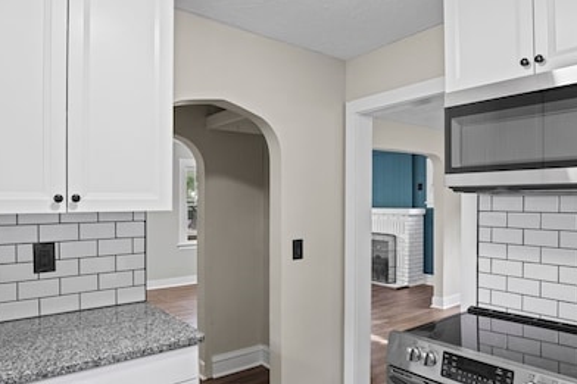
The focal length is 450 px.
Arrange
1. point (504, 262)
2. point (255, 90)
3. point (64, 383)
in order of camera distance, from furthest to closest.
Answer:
1. point (255, 90)
2. point (504, 262)
3. point (64, 383)

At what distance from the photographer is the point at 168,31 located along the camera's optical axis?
6.22ft

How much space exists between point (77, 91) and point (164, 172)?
43 cm

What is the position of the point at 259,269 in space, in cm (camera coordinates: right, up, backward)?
(-25, -69, -398)

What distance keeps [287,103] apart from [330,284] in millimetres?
1208

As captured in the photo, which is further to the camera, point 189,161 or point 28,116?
point 189,161

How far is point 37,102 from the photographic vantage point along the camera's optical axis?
5.32 ft

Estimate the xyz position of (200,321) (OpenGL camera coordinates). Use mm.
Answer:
(-706, -1054, -3673)

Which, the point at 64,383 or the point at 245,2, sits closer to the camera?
the point at 64,383

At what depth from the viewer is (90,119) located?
1725mm

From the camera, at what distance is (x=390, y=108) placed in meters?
2.80

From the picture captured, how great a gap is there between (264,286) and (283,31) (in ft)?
7.43

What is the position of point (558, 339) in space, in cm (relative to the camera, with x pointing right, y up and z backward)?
(107, -59, -172)

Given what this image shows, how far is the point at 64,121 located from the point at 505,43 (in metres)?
1.67

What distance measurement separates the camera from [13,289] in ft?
6.14

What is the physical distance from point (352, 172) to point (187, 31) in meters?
1.33

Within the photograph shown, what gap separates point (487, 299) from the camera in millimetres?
2180

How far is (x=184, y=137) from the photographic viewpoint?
365 cm

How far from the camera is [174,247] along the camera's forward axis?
7303 mm

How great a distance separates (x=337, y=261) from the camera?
9.91 feet

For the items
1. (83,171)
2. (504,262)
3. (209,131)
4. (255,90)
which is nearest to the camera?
(83,171)

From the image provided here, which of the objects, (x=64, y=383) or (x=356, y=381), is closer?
(x=64, y=383)

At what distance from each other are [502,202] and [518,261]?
0.95 ft
